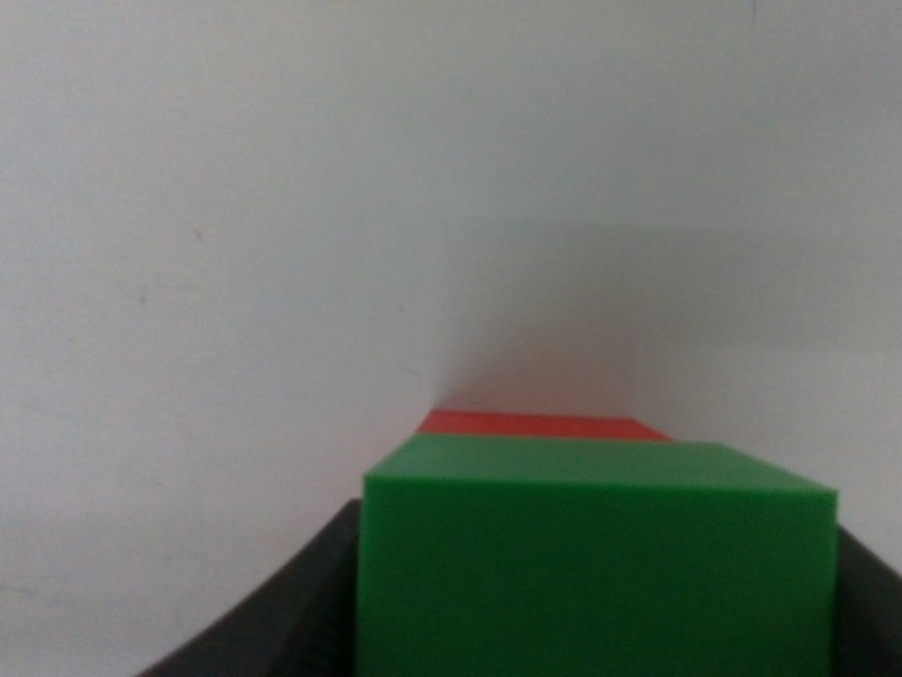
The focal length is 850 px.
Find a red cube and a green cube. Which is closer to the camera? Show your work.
Red cube: pixel (545, 424), depth ≈ 19.6 cm
Green cube: pixel (596, 553), depth ≈ 9.6 cm
Compare the depths: 9.6 < 19.6
Closer to the camera: green cube
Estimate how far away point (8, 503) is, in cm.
19.5
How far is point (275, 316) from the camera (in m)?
0.20
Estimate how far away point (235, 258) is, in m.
0.20
